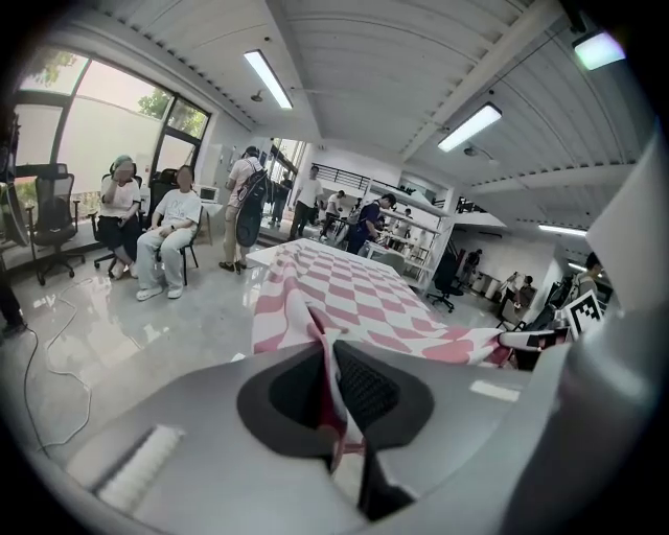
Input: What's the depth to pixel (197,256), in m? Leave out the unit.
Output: 1.895
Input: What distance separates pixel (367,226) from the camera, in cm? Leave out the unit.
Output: 237.8
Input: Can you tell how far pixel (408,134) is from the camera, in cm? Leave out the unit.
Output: 220.2
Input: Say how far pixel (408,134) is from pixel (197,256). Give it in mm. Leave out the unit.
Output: 4065
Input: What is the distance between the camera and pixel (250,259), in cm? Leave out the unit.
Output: 50.8
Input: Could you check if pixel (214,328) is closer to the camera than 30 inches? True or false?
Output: false
